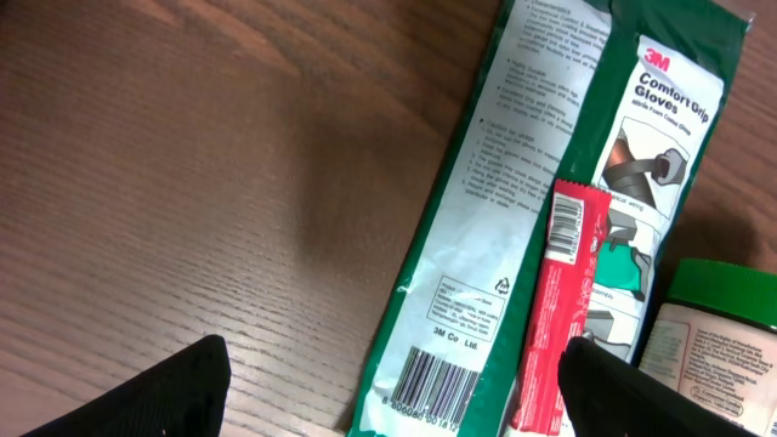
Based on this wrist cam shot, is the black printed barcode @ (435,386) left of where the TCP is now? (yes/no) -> no
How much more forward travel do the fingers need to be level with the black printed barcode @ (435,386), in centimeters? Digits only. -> 6.5
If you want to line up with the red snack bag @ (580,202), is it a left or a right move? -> right
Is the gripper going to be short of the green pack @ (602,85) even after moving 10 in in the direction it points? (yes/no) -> no
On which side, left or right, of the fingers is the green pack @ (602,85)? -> right
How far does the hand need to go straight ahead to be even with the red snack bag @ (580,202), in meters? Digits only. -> 0.109
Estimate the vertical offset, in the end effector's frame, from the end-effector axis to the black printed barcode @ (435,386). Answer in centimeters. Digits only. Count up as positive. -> -8.6
